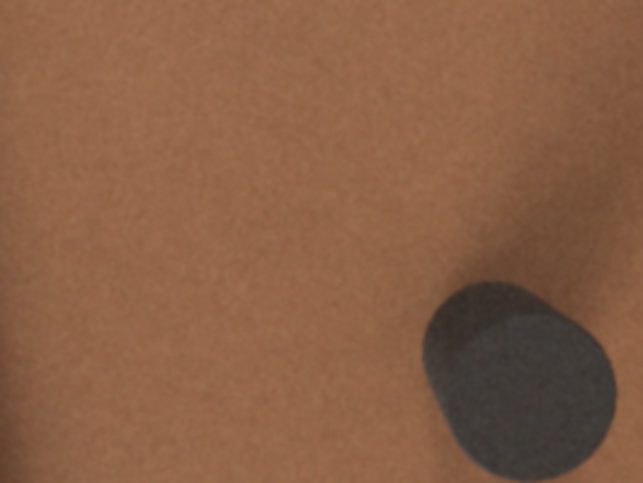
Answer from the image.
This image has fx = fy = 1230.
Q: So how far away from us is the tray located at (272, 224) in this picture?
[A] 517 millimeters
[B] 1073 millimeters
[C] 249 millimeters
A: C
Q: So how far away from us is the cylinder located at (518, 382) in this picture?
[A] 446 millimeters
[B] 662 millimeters
[C] 300 millimeters
[D] 202 millimeters
A: D
Q: So how far away from us is the point at (367, 10) in this picture?
[A] 169 millimeters
[B] 115 millimeters
[C] 246 millimeters
[D] 79 millimeters
A: C
Q: So how far away from us is the point at (76, 93) in this picture?
[A] 396 millimeters
[B] 248 millimeters
A: B
Q: So how far away from us is the point at (141, 343) in this picture?
[A] 251 millimeters
[B] 151 millimeters
A: A
Q: So how far away from us is the point at (311, 81) in this picture?
[A] 247 millimeters
[B] 431 millimeters
[C] 142 millimeters
[D] 82 millimeters
A: A
Q: Could you work out the distance between the tray located at (272, 224) and the cylinder located at (518, 382)?
[A] 147 millimeters
[B] 69 millimeters
A: B
Q: What distance separates the point at (486, 74) from the camera?
[A] 491 millimeters
[B] 974 millimeters
[C] 247 millimeters
[D] 124 millimeters
A: C
